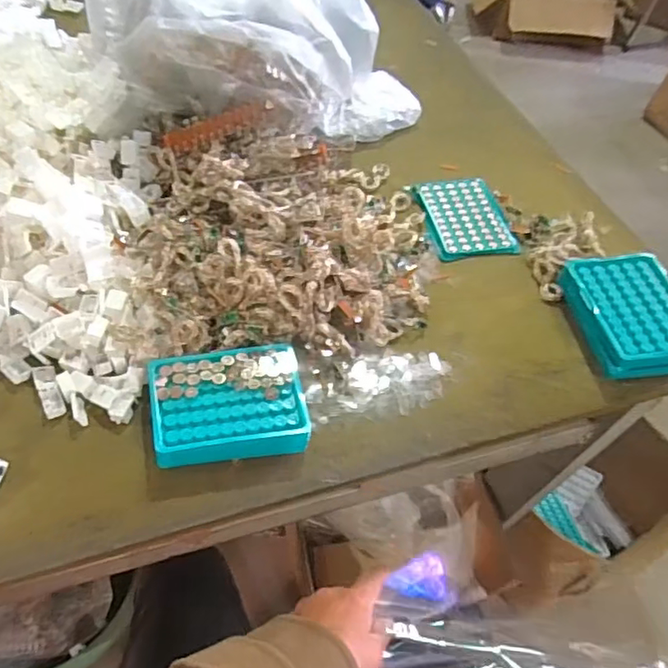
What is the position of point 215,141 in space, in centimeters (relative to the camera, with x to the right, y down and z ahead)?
(-13.4, -20.4, 63.8)

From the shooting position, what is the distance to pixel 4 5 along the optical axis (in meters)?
0.79

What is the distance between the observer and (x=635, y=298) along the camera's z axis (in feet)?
2.03

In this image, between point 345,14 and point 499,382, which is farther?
point 345,14

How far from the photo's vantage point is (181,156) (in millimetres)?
630

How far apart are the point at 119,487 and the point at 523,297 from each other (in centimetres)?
45.3

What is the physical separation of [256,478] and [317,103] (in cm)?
43.7

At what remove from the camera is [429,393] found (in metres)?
0.56

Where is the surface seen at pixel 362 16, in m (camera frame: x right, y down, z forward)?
(0.022, -0.331, 0.663)

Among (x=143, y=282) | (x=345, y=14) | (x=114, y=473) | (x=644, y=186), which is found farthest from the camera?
(x=644, y=186)

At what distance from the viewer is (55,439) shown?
46.8 centimetres

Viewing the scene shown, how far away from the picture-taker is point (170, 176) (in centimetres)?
63.4

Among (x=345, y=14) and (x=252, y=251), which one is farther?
(x=345, y=14)

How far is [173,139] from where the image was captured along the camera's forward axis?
0.63 m

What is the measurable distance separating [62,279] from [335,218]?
10.60 inches

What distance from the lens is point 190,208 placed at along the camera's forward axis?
23.88 inches

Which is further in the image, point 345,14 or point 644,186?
point 644,186

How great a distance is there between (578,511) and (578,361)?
0.64 metres

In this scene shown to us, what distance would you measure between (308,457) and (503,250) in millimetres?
342

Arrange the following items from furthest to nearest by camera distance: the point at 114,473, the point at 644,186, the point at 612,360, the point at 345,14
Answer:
the point at 644,186 → the point at 345,14 → the point at 612,360 → the point at 114,473

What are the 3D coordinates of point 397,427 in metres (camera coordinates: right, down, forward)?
(0.054, 0.089, 0.530)

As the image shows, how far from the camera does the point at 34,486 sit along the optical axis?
442 mm

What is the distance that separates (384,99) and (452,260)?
258mm
